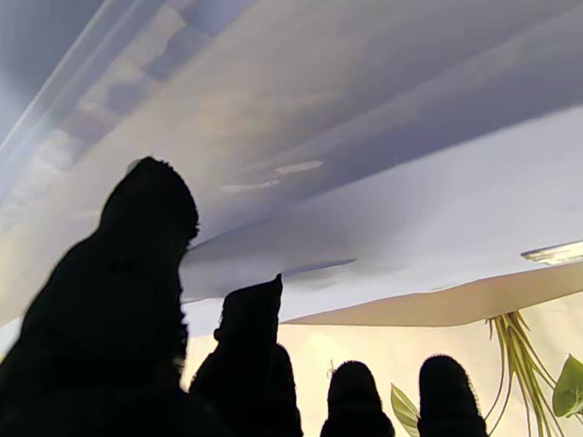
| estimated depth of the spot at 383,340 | 53.9 cm |
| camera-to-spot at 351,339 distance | 53.4 cm |
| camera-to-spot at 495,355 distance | 55.1 cm |
